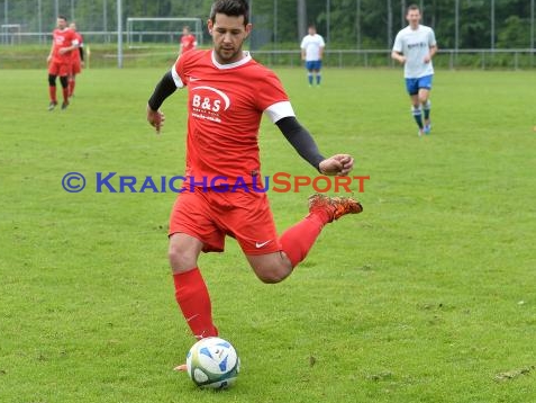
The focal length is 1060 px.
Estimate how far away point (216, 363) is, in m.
5.24
